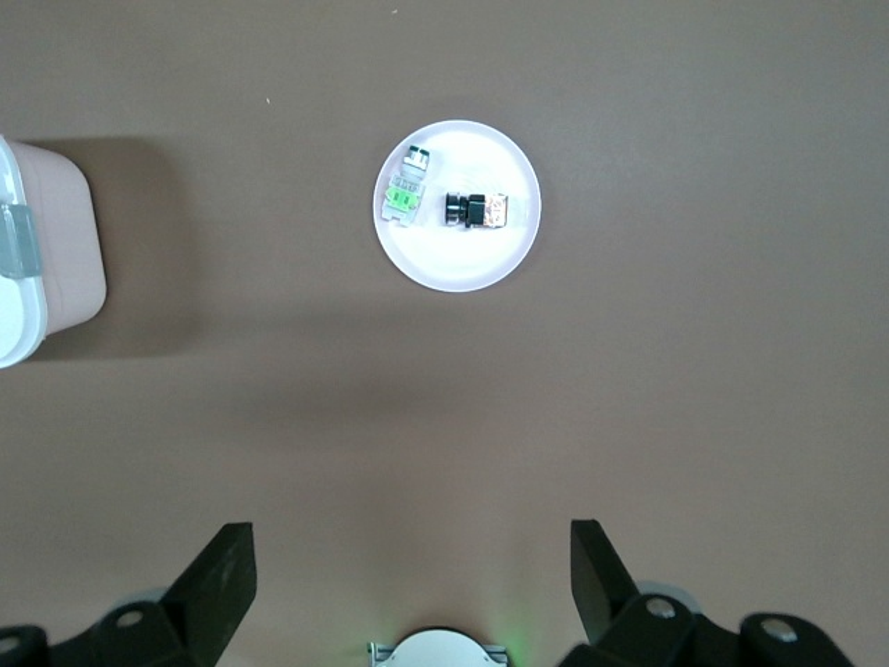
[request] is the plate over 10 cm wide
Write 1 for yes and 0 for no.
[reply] 1
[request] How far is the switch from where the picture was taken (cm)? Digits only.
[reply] 58.6
